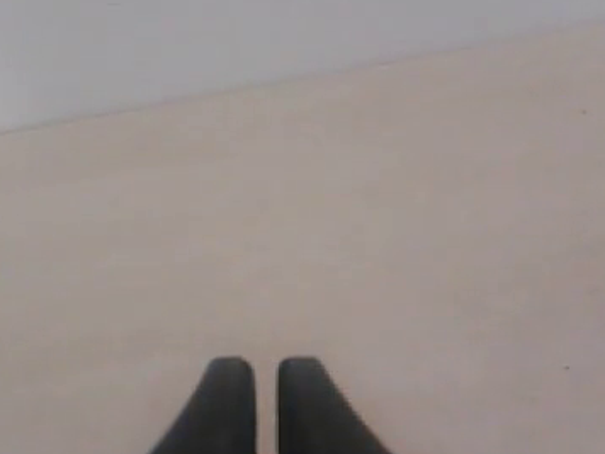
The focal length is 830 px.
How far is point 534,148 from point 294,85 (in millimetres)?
211

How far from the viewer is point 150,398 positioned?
402 mm

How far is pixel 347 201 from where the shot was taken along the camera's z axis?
52.2 cm

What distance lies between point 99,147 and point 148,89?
6.7cm

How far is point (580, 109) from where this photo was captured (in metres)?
0.58

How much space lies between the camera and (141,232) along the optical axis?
0.52 metres

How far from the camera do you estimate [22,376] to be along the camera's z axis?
0.43 m

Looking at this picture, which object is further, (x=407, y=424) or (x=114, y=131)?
(x=114, y=131)

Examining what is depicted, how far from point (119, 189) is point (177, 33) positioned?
0.14 metres

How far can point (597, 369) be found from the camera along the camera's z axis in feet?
1.26

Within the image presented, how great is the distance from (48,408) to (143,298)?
86 millimetres

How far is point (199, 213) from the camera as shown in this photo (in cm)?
53.2

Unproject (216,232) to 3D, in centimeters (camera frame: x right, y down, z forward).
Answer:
(-5.3, 0.3, 51.2)

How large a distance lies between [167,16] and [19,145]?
15.4 cm

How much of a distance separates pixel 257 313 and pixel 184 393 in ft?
0.21

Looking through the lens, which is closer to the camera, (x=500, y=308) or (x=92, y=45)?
(x=500, y=308)

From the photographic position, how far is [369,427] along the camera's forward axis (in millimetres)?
370

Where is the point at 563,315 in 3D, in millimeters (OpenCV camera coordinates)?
(126, 43, 414)

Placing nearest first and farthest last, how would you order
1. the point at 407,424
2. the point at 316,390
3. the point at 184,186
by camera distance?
1. the point at 316,390
2. the point at 407,424
3. the point at 184,186

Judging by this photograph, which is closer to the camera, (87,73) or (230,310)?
(230,310)

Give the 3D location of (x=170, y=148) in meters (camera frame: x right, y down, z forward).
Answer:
(-0.097, -0.058, 0.612)

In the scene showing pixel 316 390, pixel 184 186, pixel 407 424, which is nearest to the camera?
pixel 316 390

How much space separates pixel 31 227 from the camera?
0.55 meters
